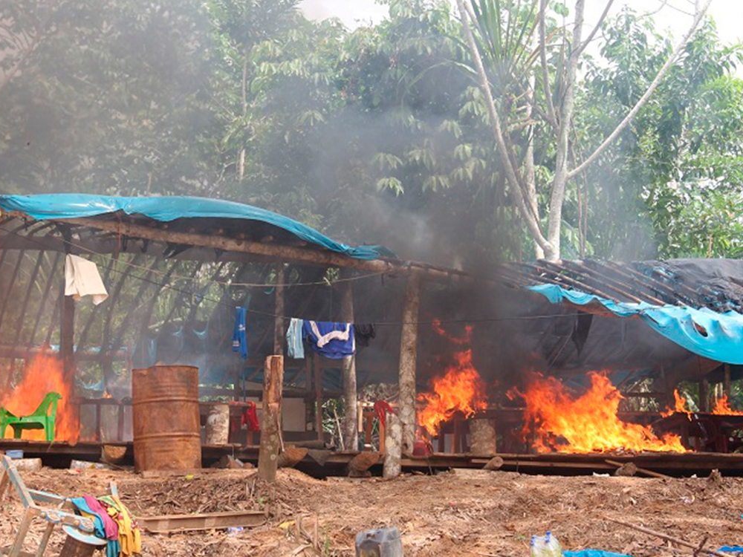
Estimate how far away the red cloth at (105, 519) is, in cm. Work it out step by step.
Edges: (92, 496), (116, 540)
Actual size ≈ 36.5 cm
Size in the image = √((116 - 92)² + (540 - 496)²) = 50 px
Focal length ≈ 930 px
Depth = focal length · actual size / size in the image = 930 · 36.5 / 50 = 678.9 cm
